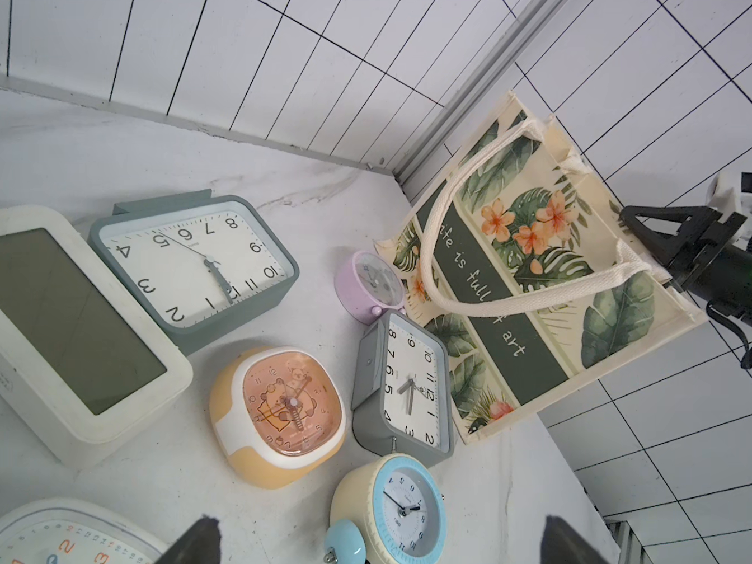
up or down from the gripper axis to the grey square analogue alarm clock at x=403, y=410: down
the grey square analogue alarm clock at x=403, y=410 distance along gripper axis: 23 centimetres
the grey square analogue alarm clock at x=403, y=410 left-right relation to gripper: right
